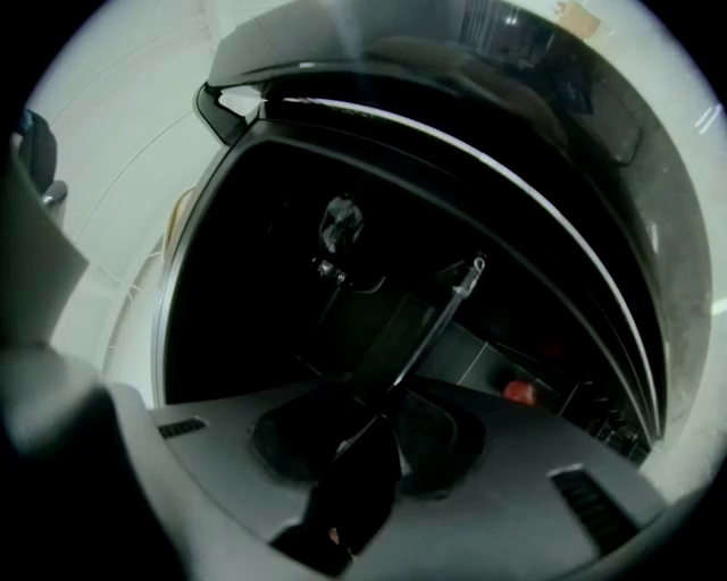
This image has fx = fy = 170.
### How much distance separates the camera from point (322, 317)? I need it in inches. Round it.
14 in

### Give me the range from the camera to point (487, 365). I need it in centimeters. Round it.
32 cm

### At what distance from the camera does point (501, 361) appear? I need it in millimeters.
312 mm

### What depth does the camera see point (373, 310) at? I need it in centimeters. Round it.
35 cm

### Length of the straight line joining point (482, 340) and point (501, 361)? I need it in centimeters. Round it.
8 cm

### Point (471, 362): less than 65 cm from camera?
yes

